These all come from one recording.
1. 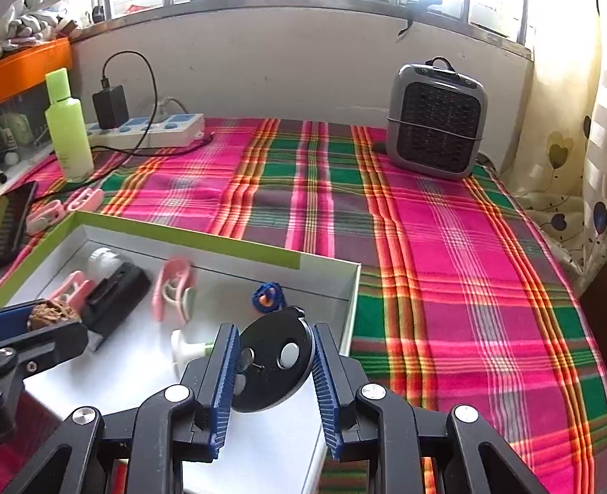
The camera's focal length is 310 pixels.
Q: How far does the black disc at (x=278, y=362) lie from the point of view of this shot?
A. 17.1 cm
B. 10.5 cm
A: B. 10.5 cm
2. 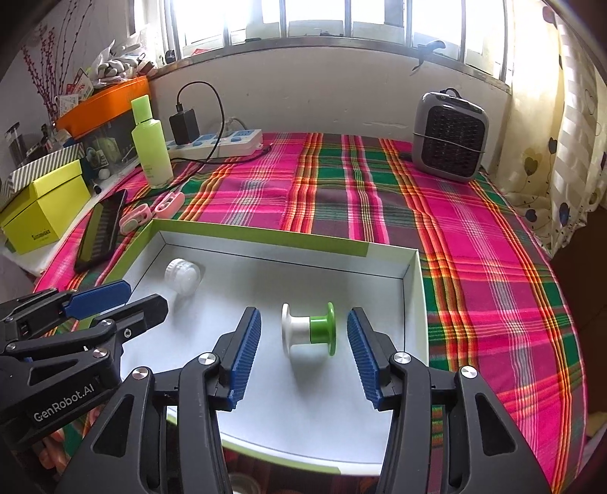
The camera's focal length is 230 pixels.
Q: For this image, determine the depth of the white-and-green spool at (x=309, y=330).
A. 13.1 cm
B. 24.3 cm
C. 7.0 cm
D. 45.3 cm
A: A. 13.1 cm
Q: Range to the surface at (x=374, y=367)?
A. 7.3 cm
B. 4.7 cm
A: A. 7.3 cm
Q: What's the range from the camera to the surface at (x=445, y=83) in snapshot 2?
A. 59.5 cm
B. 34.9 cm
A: B. 34.9 cm
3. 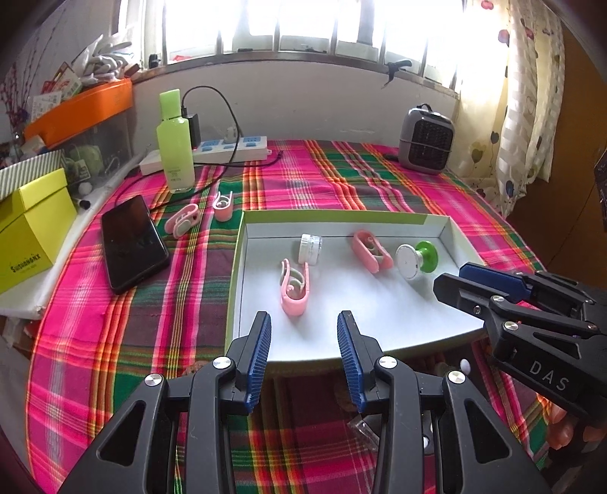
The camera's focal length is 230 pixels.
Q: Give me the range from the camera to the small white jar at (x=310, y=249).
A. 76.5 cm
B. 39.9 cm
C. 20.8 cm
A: C. 20.8 cm
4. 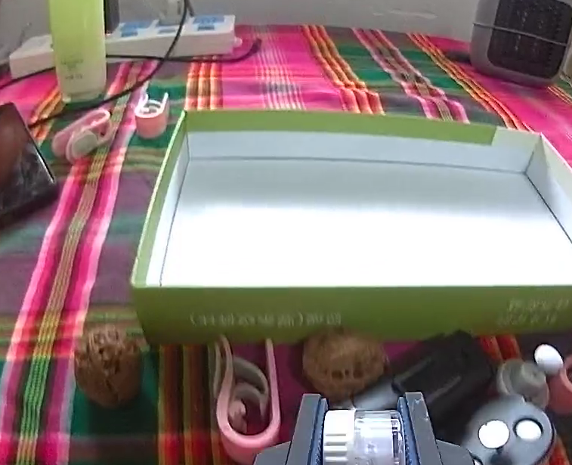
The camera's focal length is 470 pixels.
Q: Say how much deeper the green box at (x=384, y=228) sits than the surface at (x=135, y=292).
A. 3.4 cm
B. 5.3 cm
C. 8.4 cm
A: C. 8.4 cm
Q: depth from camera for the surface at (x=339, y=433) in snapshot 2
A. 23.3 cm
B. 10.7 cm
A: B. 10.7 cm
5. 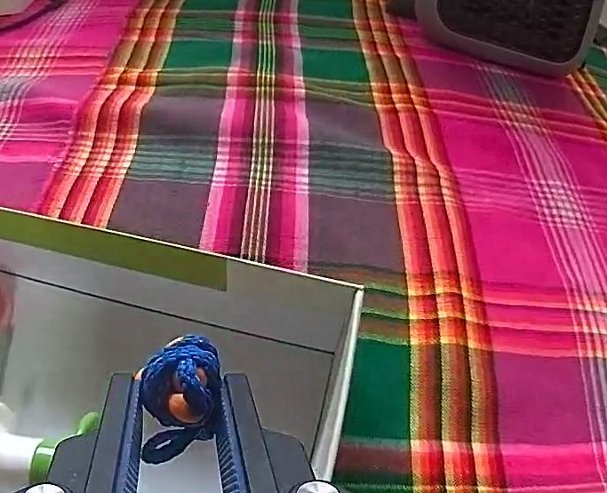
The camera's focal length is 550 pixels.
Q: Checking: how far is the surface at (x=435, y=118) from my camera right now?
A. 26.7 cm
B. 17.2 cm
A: A. 26.7 cm
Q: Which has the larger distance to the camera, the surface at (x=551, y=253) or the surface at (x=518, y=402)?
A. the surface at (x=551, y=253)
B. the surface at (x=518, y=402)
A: A. the surface at (x=551, y=253)
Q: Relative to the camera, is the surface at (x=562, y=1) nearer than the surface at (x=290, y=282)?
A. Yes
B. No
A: B. No
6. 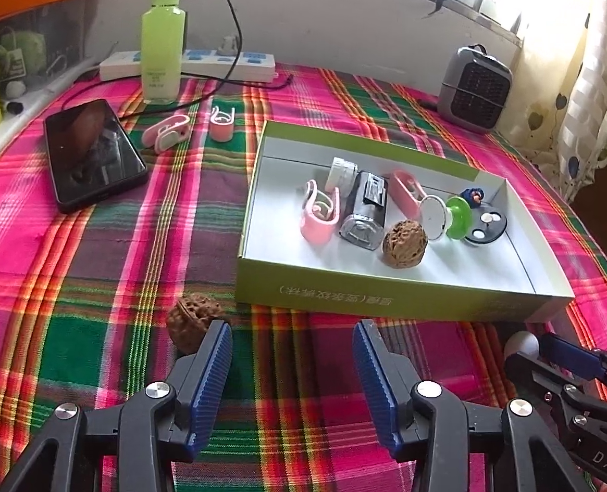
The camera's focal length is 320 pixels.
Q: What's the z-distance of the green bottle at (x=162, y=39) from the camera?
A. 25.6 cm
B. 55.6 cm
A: A. 25.6 cm
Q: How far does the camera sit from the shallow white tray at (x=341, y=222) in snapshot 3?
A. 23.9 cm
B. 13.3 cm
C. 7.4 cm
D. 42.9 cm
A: A. 23.9 cm
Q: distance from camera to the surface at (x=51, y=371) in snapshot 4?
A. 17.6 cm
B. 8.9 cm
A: A. 17.6 cm
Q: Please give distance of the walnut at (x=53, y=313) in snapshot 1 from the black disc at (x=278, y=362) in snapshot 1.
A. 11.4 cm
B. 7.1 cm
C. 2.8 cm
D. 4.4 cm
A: A. 11.4 cm
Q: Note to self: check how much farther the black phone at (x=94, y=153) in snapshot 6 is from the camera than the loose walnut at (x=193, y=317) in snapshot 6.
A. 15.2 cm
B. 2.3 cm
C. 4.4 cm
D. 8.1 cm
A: D. 8.1 cm
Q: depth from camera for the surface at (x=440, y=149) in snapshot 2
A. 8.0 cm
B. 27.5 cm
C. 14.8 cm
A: B. 27.5 cm
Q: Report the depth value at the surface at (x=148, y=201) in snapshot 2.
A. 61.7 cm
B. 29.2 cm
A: B. 29.2 cm
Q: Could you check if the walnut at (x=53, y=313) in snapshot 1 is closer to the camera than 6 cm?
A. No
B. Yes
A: A. No
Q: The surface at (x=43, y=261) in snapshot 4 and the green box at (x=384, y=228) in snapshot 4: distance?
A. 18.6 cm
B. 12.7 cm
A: A. 18.6 cm
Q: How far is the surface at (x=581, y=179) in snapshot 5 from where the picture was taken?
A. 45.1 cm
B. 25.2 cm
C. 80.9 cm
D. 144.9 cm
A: B. 25.2 cm
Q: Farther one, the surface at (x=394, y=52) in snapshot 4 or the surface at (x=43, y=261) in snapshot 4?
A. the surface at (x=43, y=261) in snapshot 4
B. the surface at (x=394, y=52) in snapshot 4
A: B. the surface at (x=394, y=52) in snapshot 4
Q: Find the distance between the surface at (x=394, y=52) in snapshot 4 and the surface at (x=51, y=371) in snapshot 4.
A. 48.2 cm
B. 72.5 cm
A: A. 48.2 cm
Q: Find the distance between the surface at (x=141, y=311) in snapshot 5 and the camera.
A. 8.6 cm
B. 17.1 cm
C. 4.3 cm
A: B. 17.1 cm
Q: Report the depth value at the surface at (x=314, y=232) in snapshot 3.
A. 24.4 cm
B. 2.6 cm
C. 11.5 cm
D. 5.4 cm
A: A. 24.4 cm
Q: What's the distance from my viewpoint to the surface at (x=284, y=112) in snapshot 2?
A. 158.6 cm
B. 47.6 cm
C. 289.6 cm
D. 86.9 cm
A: B. 47.6 cm
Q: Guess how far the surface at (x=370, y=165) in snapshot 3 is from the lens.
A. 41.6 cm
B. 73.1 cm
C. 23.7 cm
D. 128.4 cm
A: A. 41.6 cm
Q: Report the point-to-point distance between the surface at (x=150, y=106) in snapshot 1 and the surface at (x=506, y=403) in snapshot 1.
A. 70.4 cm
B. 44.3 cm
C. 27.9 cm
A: A. 70.4 cm
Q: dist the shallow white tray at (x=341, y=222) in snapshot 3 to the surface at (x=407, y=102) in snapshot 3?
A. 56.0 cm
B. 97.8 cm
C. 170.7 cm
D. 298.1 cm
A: A. 56.0 cm
